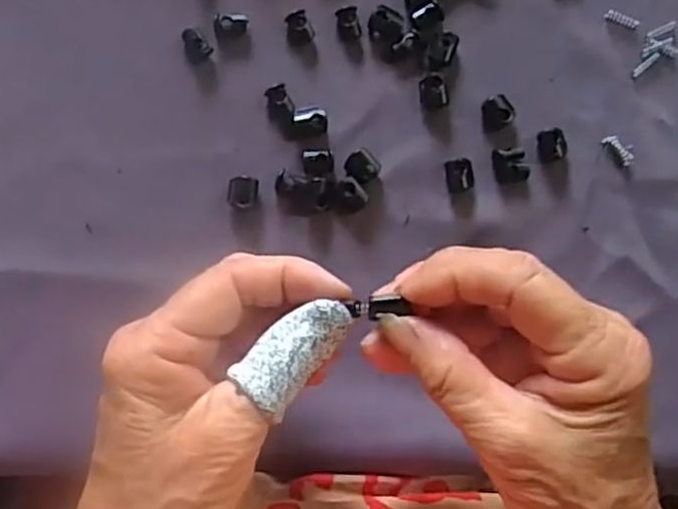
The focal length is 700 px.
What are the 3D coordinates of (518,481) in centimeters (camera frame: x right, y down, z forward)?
(5.7, 7.1, 22.3)

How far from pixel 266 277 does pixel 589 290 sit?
167 mm

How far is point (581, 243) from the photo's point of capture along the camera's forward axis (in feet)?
1.075

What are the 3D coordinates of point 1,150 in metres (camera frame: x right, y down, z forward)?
(-0.143, -0.044, 0.295)

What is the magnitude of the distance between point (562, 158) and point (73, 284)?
0.228 m

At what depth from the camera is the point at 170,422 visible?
9.02 inches

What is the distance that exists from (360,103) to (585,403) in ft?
0.533

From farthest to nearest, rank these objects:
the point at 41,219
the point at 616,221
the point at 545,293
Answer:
1. the point at 616,221
2. the point at 41,219
3. the point at 545,293

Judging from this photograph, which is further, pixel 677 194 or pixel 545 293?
pixel 677 194

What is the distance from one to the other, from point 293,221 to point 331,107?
5.4 centimetres

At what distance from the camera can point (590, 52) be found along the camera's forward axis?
325 mm

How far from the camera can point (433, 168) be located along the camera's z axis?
1.044ft

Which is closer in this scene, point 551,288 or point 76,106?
point 551,288

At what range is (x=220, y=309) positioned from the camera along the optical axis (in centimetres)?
23.9

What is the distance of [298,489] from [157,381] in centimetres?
11.0

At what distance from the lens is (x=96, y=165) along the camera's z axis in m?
0.302

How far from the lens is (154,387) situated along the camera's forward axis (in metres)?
0.227

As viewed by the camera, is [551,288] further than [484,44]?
No

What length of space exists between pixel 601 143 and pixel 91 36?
0.776ft

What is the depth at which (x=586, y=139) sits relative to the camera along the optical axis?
1.069 ft

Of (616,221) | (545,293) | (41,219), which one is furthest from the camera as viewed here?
(616,221)

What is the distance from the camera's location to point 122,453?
0.730 ft

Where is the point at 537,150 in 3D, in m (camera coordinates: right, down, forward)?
(0.093, -0.049, 0.321)
